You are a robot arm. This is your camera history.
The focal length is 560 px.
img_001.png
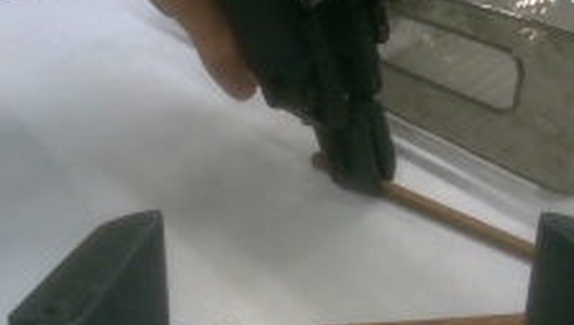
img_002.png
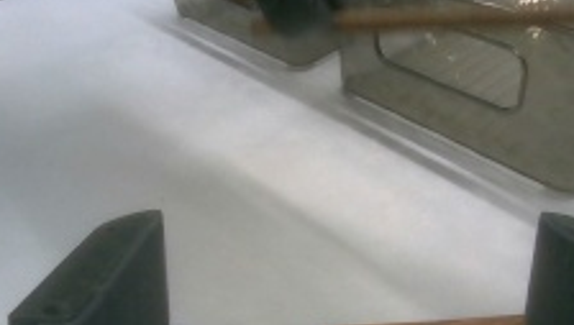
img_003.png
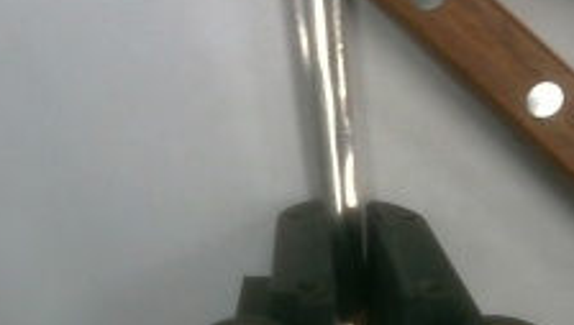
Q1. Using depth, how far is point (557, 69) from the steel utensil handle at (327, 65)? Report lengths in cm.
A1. 4.0 centimetres

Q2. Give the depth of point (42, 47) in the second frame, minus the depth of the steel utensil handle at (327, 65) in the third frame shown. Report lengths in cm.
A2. 32.2 centimetres

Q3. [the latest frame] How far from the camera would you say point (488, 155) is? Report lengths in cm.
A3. 10.8 centimetres

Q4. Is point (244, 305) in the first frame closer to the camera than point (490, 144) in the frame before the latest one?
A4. yes

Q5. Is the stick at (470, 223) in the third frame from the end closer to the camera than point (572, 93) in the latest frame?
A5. no

